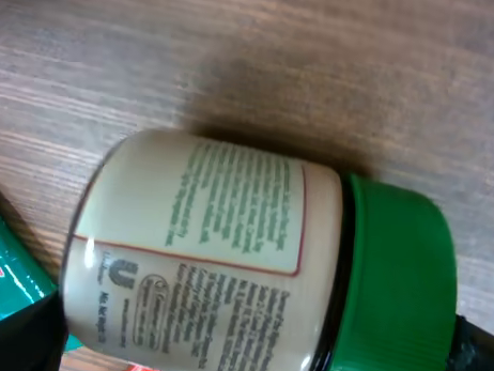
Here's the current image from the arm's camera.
The TCP must translate sideways to align with the green lid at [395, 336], by 1.3 inches right.
